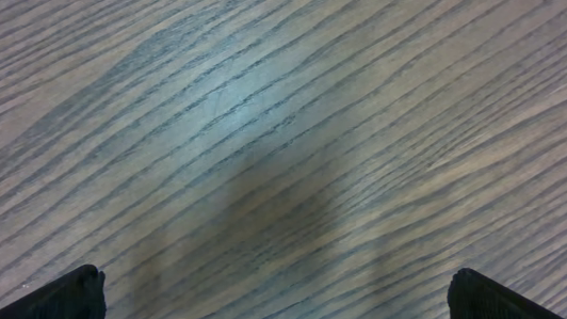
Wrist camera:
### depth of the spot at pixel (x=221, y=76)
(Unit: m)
Around 0.163 meters.

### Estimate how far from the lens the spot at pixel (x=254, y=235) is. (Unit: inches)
Its depth is about 6.4 inches.

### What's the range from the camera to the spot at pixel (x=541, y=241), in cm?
About 17.4 centimeters.

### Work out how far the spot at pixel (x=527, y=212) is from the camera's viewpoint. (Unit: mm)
The camera is 174 millimeters from the spot at pixel (x=527, y=212).

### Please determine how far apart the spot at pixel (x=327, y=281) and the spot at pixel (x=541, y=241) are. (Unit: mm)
Roughly 112 millimeters in a straight line.

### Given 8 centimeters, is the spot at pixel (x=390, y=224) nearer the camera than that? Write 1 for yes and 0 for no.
0

